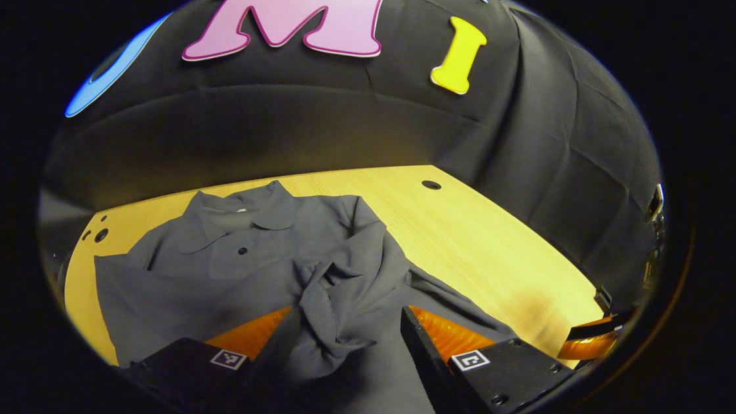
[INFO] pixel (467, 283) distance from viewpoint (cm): 24.6
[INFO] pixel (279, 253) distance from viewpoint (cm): 26.3
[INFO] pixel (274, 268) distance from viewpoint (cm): 21.9
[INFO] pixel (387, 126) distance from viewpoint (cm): 46.7
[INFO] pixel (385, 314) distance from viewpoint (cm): 18.3
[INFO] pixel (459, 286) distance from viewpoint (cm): 24.0
